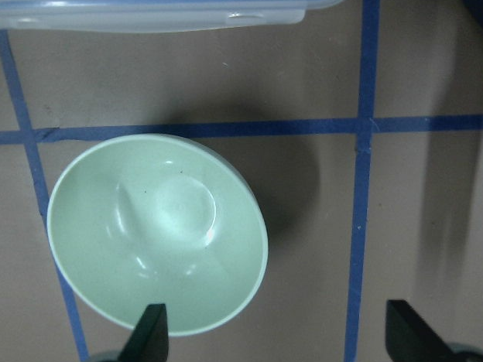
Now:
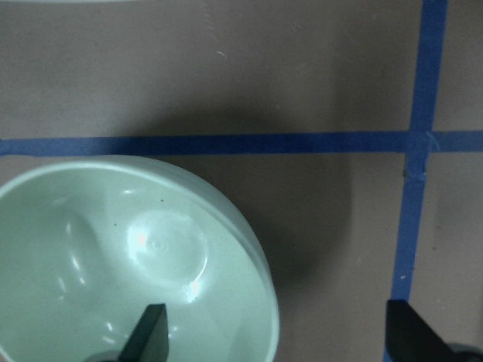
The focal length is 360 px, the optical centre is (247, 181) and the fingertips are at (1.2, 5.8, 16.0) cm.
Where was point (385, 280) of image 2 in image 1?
[346, 230]
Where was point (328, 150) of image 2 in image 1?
[301, 132]
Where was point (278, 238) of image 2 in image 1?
[267, 200]
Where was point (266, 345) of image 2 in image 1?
[257, 272]
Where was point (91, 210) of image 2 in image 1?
[128, 180]
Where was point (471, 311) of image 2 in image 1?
[411, 252]
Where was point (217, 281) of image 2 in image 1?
[222, 232]
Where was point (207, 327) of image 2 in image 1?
[215, 268]
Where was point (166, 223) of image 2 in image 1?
[183, 189]
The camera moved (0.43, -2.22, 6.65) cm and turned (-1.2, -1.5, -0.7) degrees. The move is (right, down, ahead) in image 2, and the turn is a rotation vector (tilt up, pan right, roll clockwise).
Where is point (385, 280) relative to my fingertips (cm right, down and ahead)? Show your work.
Match in image 1: (346, 230)
Lens distortion: small
With the camera's turn undone = (346, 230) rotated by (1.2, 1.5, 0.7) degrees = (355, 224)
Parallax in y = 224 − 280 = -56 px
Pixels from centre = 224 − 181 = 43 px
Depth = (focal length × move down − pixels from centre × move ahead) / parallax = (360 × (-2.22) − 43 × 6.65) / (-56) = (-799.2 − 285.95) / (-56) = -1085.15 / (-56) = 19.4 cm
Right of the camera = (x − centre x) × depth / focal length = (385 − 247) × 19.4 / 360 = 7.4 cm
Down from the camera = (y − centre y) × depth / focal length = (280 − 181) × 19.4 / 360 = 5.3 cm
Offset = (right, down, depth) − fingertips = (7.4, 5.3, 19.4) − (1.2, 5.8, 16.0) = (6.2, -0.5, 3.4) cm
If I closed now, would that point be between the fingertips? no
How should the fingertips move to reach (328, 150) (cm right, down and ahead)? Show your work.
Match in image 1: (301, 132)
Lens distortion: small
With the camera's turn undone = (301, 132) rotated by (1.2, 1.5, 0.7) degrees = (312, 125)
Parallax in y = 125 − 150 = -25 px
Pixels from centre = 125 − 181 = -56 px
Depth = (focal length × move down − pixels from centre × move ahead) / parallax = (360 × (-2.22) − (-56) × 6.65) / (-25) = (-799.2 − (-372.4)) / (-25) = -426.8 / (-25) = 17.1 cm
Right of the camera = (x − centre x) × depth / focal length = (328 − 247) × 17.1 / 360 = 3.8 cm
Down from the camera = (y − centre y) × depth / focal length = (150 − 181) × 17.1 / 360 = -1.5 cm
Offset = (right, down, depth) − fingertips = (3.8, -1.5, 17.1) − (1.2, 5.8, 16.0) = (2.6, -7.3, 1.1) cm
If I closed now, would that point be between the fingertips? no
